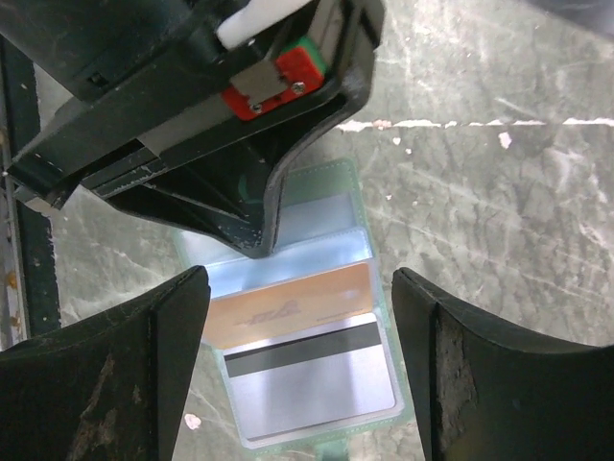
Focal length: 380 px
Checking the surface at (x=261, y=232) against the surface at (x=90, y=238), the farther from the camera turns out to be the surface at (x=90, y=238).
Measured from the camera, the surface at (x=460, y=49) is 201 mm away.
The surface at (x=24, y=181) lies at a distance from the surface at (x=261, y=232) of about 83 mm.
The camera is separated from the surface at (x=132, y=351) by 87 mm.
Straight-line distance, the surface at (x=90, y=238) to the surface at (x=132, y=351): 151 mm.
